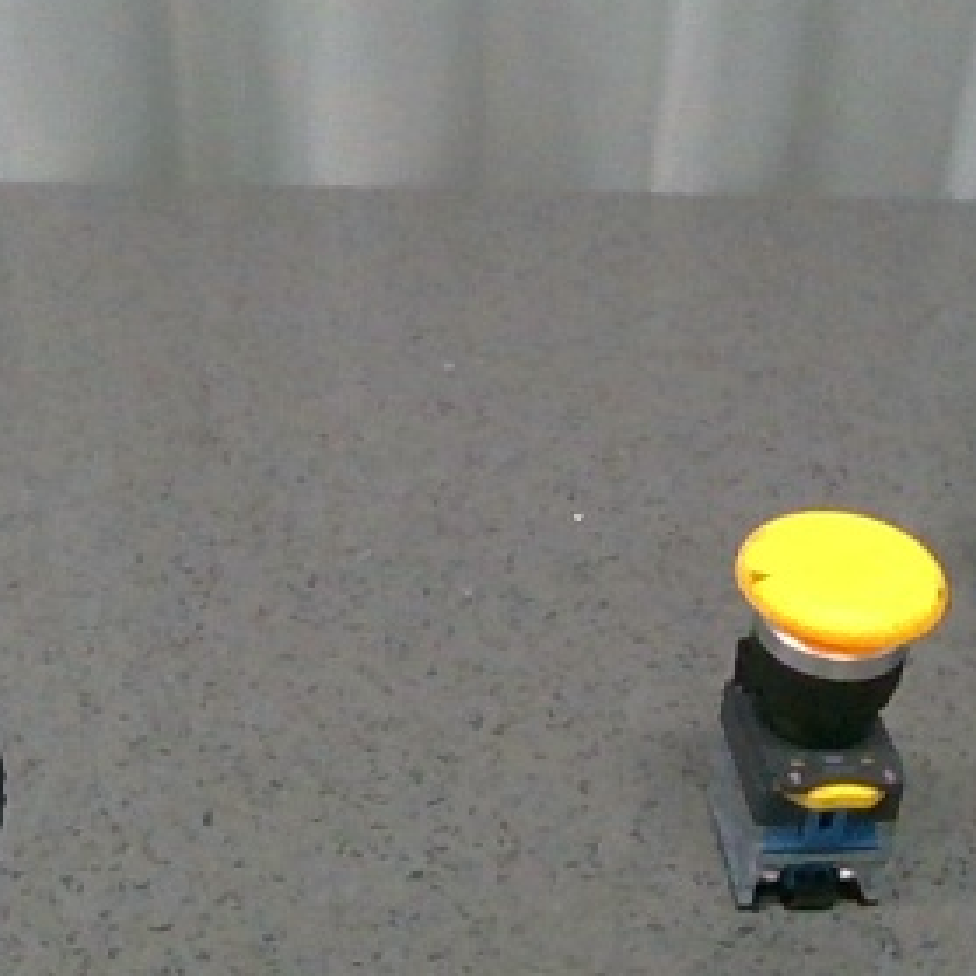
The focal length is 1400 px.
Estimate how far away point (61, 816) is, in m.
0.300
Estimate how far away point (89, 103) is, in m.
0.652
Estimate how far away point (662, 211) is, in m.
0.654
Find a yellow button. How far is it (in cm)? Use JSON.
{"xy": [841, 582], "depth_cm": 25.9}
